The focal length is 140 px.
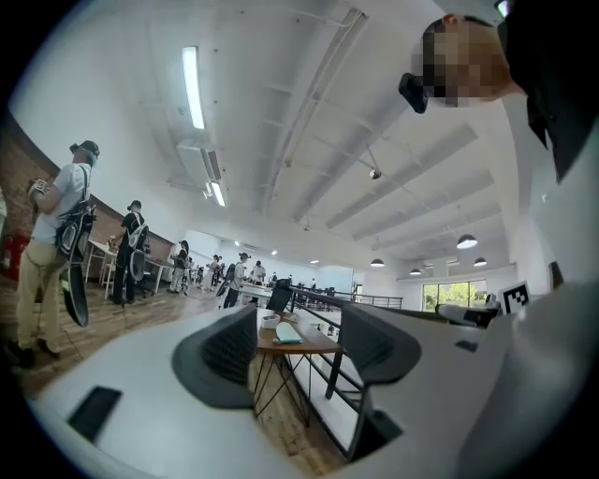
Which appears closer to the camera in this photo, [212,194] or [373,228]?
[212,194]

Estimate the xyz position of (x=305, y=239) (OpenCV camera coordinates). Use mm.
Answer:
(232, 83, 5461)

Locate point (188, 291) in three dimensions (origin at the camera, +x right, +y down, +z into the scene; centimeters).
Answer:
(-359.3, 177.2, 369.2)

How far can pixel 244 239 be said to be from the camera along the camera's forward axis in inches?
188.78

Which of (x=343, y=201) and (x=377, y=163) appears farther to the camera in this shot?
(x=343, y=201)

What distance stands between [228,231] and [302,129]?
13.168ft

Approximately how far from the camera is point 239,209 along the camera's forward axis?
491.6 cm

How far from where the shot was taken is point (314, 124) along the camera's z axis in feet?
6.744

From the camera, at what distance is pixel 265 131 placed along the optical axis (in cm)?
216.2

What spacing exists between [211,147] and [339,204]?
370.3 cm

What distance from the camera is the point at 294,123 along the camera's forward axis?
1.861 m

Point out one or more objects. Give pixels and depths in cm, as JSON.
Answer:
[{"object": "box", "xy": [270, 320], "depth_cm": 92.0}, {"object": "pouch", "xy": [288, 334], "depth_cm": 77.5}, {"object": "bench", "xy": [314, 345], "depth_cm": 71.7}]

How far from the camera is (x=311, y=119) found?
1.824 metres

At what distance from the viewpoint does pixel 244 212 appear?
4.962 meters

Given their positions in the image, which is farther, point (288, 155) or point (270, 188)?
point (270, 188)

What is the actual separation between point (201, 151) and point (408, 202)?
5053mm

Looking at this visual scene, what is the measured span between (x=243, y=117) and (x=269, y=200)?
241.4cm

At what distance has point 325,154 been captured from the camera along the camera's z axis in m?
2.654
